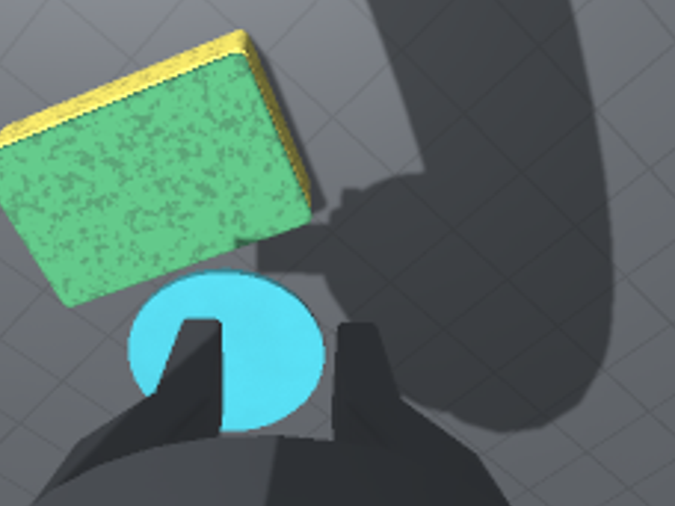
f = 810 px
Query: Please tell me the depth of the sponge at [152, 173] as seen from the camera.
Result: Roughly 28.4 cm from the viewpoint.
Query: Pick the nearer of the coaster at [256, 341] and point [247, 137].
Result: The nearer one is point [247, 137].
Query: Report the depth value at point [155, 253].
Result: Close to 30.0 cm.
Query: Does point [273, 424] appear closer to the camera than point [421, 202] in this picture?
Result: No
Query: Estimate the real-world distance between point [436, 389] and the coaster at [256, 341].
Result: That's roughly 9.0 cm.
